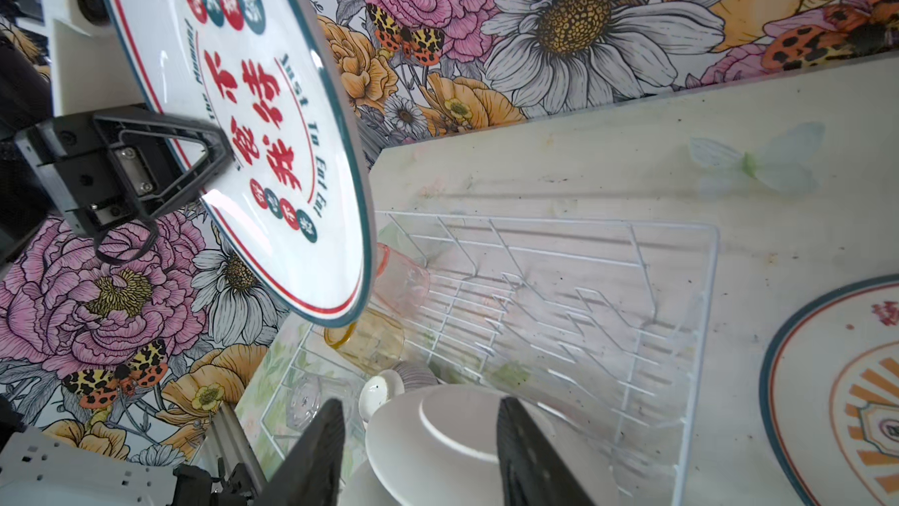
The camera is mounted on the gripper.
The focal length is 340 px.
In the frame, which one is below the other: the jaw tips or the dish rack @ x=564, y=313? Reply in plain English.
In the frame, the jaw tips are below the dish rack @ x=564, y=313.

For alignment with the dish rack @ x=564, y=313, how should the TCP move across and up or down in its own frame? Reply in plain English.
You'd move 171 millimetres right and 174 millimetres down.

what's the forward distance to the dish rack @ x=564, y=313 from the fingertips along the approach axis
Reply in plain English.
The dish rack: 241 millimetres.

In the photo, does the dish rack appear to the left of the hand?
No.

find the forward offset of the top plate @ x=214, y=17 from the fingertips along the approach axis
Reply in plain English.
95 millimetres or so.

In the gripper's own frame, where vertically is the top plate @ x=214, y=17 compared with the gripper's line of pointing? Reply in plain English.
Roughly 96 millimetres up.

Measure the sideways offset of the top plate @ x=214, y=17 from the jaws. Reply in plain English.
It's 80 millimetres left.

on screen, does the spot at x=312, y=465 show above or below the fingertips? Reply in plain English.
In the picture, the spot at x=312, y=465 is below the fingertips.

